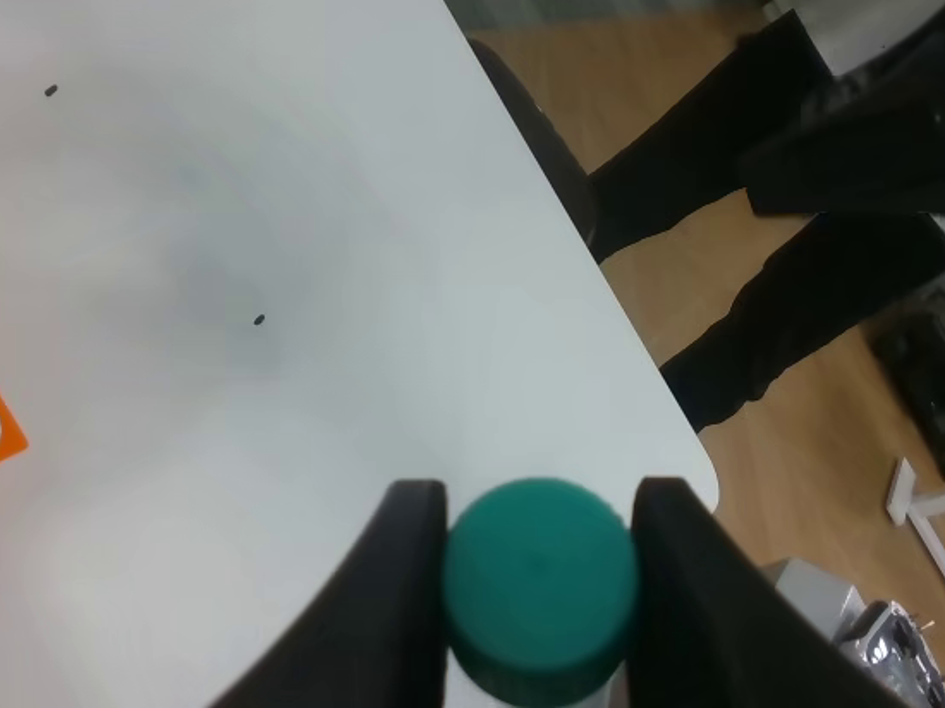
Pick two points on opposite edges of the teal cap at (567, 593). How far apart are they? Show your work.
Physical span ~ 1.9 cm
Opposite edges: (444, 593), (636, 593)
Span in the image = 636 - 444 = 192 px
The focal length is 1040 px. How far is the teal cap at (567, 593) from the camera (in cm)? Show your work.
Depth = focal length * physical span / span in the image = 1040 * 1.9 / 192 = 10.3 cm
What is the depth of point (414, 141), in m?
0.610
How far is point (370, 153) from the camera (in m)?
0.571
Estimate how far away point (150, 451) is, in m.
0.386
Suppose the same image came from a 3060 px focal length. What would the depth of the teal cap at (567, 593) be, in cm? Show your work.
Depth = focal length * physical span / span in the image = 3060 * 1.9 / 192 = 30.3 cm
